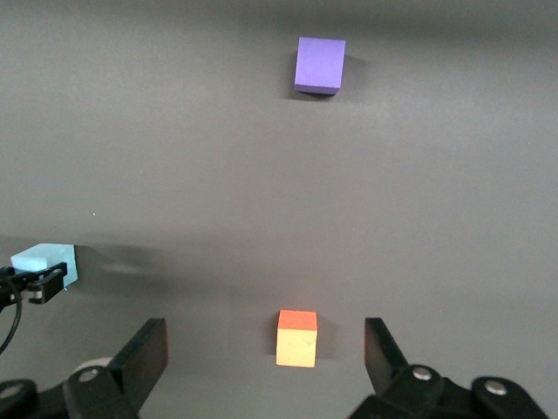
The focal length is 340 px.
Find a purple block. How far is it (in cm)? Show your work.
Location: (320, 65)
Edges: (295, 64), (342, 68)
Size in the image = √((342 − 295)² + (68 − 64)²) = 47 px
Real size ≈ 6.1 cm
Distance from the camera = focal length × real size / size in the image = 340 × 6.1 / 47 = 44.1 cm
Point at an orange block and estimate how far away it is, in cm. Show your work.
Location: (296, 339)
Edges: (295, 367), (298, 311)
Size in the image = √((298 − 295)² + (367 − 311)²) = 56 px
Real size ≈ 8.4 cm
Distance from the camera = focal length × real size / size in the image = 340 × 8.4 / 56 = 51.0 cm
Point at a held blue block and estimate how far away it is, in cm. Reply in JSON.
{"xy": [45, 262], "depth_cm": 50.0}
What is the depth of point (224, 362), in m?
0.593
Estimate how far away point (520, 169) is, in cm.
49.9
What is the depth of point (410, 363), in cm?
56.9
